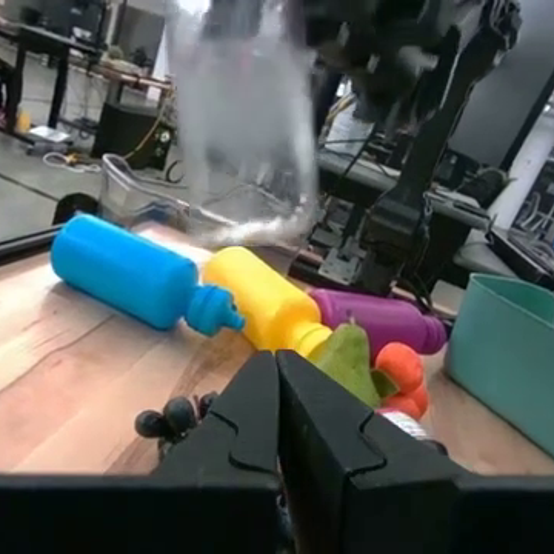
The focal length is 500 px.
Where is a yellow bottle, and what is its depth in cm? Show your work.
Pixel: (279, 310)
Edges: (246, 320), (287, 279)
Apparent size = sqrt((287 - 246)**2 + (320 - 279)**2) = 58 px
Actual size ~ 5.7 cm
Distance = focal length * actual size / apparent size = 500 * 5.7 / 58 = 49.1 cm
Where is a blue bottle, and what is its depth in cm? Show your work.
Pixel: (111, 263)
Edges: (57, 236), (240, 328)
Apparent size = sqrt((240 - 57)**2 + (328 - 236)**2) = 205 px
Actual size ~ 19.8 cm
Distance = focal length * actual size / apparent size = 500 * 19.8 / 205 = 48.3 cm
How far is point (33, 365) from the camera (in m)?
0.38
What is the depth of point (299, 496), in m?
0.08
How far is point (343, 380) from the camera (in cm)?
40.6
